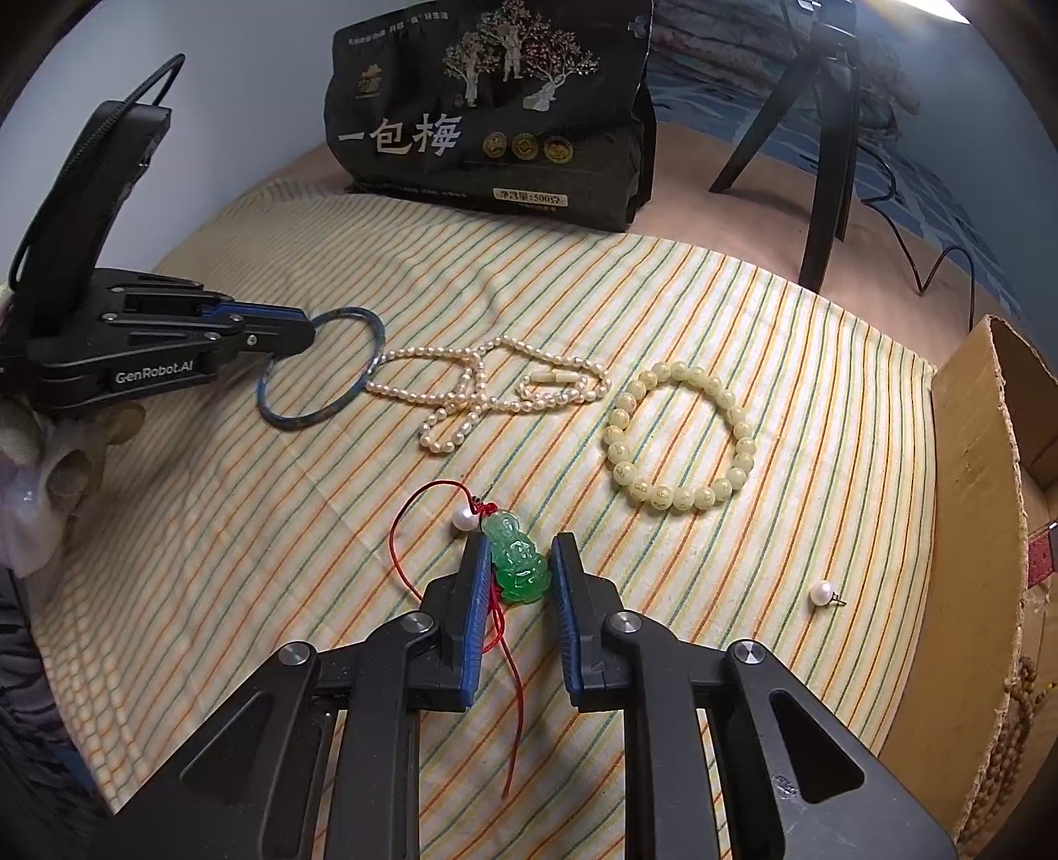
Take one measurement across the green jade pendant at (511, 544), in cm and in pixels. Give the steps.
Real size ≈ 3.0 cm
Edges: (500, 511), (532, 601)
Apparent size = √((532 − 500)² + (601 − 511)²) = 96 px
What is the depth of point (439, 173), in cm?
21.7
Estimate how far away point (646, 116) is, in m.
0.164
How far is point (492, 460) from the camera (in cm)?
14.2
